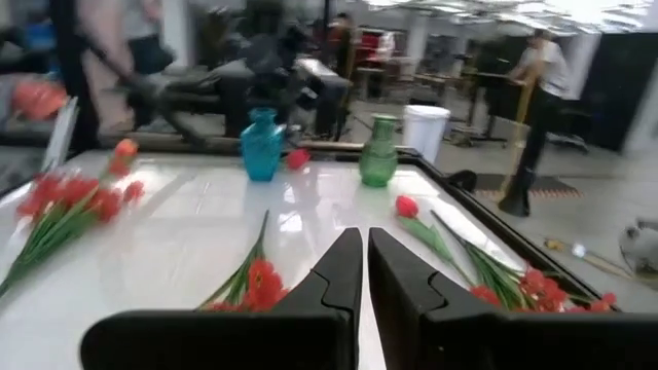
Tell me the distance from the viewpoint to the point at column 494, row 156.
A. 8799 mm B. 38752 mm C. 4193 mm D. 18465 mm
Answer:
C
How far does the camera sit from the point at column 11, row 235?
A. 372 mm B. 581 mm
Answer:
A
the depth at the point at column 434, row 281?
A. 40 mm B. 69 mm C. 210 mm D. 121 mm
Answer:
B
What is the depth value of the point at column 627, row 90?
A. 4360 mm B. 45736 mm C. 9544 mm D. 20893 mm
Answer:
A
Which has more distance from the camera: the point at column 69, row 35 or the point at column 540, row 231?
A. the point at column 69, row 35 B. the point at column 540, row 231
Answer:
B
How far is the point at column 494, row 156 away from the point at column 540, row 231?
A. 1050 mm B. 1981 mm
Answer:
B
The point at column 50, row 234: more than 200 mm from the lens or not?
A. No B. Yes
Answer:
B
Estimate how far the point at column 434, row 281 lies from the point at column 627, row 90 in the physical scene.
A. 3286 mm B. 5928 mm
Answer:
B
